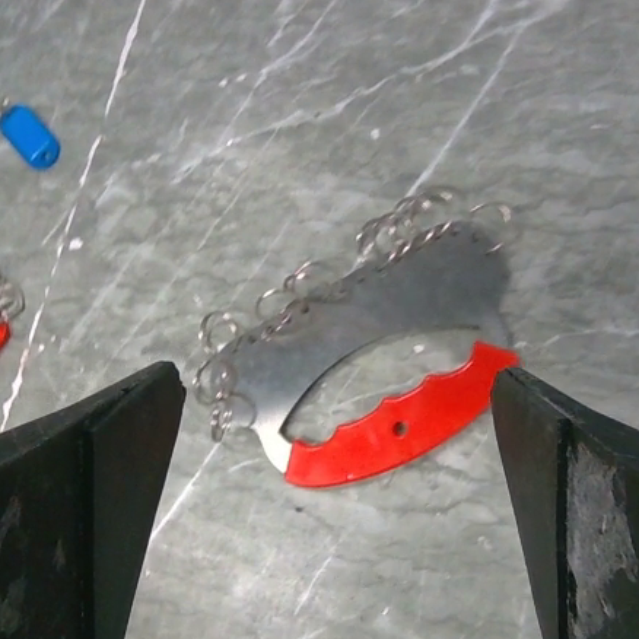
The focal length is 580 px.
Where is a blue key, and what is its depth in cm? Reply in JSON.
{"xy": [24, 130], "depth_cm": 33.3}
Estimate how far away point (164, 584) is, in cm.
27.6
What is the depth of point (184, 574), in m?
0.28
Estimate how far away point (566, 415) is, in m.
0.10
